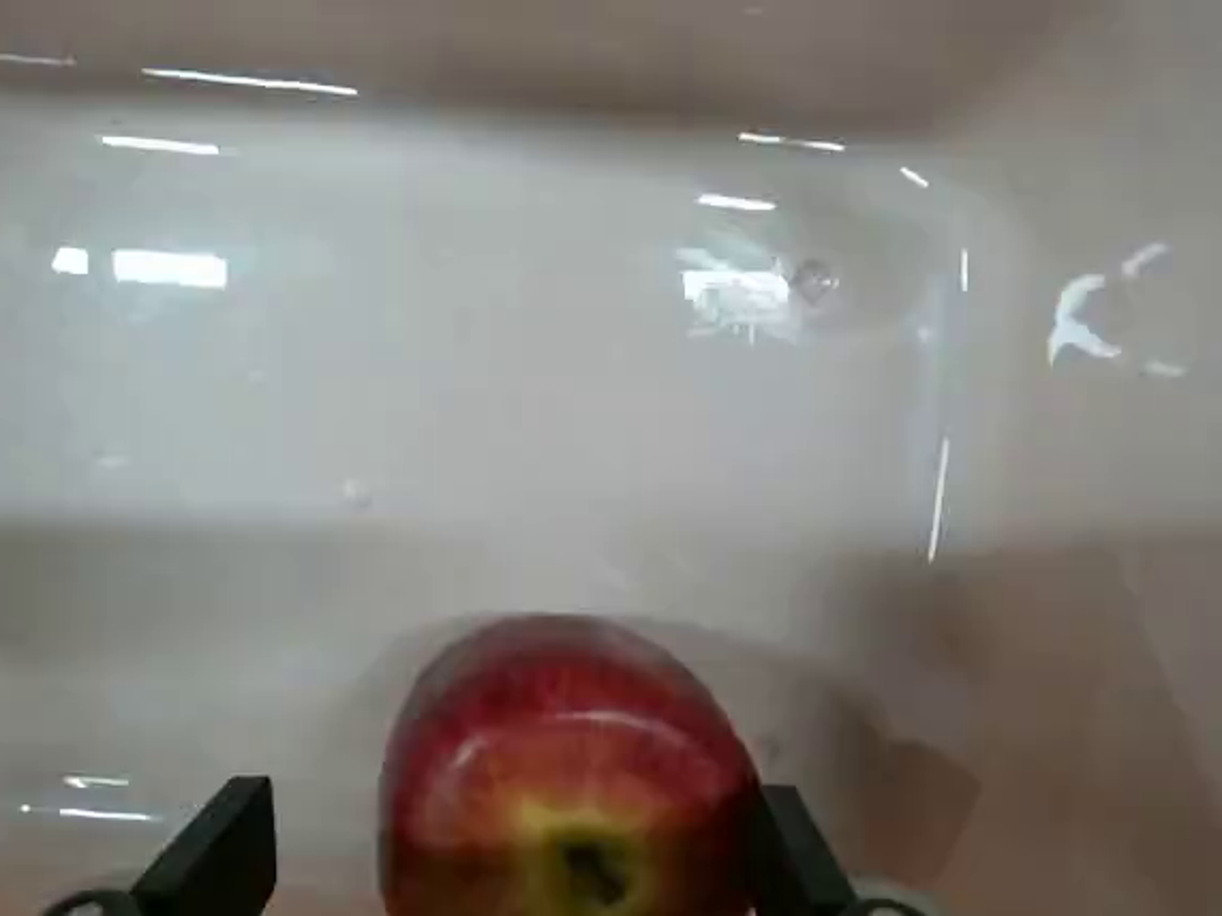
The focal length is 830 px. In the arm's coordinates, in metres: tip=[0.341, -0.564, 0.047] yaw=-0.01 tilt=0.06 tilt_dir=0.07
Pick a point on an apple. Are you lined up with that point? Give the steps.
Apple: pixel (568, 782)
Spot straight below the gripper: (516, 794)
Gap right in the image ~ 0.009 m
Gap up in the image ~ 0.011 m
Image right, in the arm's axes = (cos(yaw), sin(yaw)) = (cos(-0.01), sin(-0.01)) = (1.000, -0.010)
Image up, in the arm's axes = (-sin(yaw), cos(yaw)) = (0.010, 1.000)
Move = gap right * image right + gap up * image up = 0.009 * (1.000, -0.010) + 0.011 * (0.010, 1.000) = (0.009, 0.011) m
Goal = tip + move = (0.341, -0.564) + (0.009, 0.011) = (0.350, -0.553) m
Distance to move = sqrt(0.009**2 + 0.011**2) = 0.014 m
Lined up (within 0.02 m)? 0.014 < 0.02, so yes
